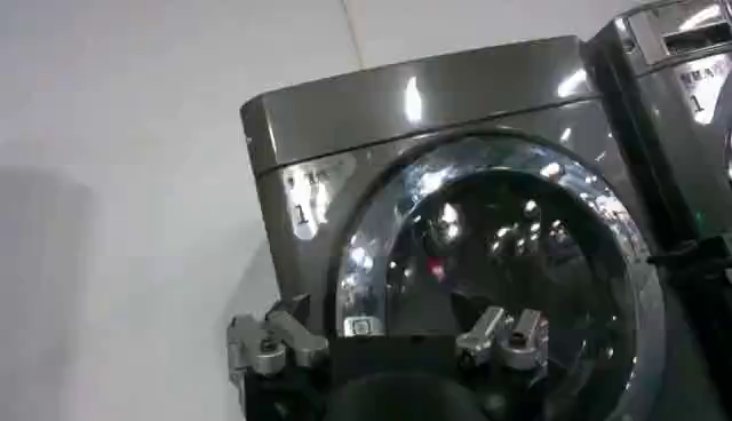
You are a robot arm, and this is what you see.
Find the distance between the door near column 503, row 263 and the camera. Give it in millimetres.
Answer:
About 698 mm from the camera.
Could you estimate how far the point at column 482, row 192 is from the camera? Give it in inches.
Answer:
26.5 in.
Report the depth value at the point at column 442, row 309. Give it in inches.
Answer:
26.1 in.
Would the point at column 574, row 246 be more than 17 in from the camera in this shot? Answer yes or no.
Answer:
Yes
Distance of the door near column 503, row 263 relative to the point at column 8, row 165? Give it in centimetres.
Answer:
About 159.5 cm.
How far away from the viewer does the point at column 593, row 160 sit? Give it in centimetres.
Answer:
Depth: 69.3 cm.
